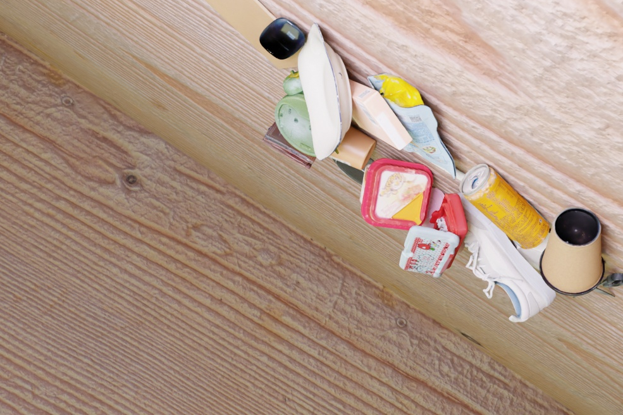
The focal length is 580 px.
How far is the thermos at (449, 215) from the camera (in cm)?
112.8
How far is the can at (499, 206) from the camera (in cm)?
85.3
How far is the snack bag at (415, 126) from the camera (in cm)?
81.6
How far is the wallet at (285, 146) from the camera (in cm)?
108.1
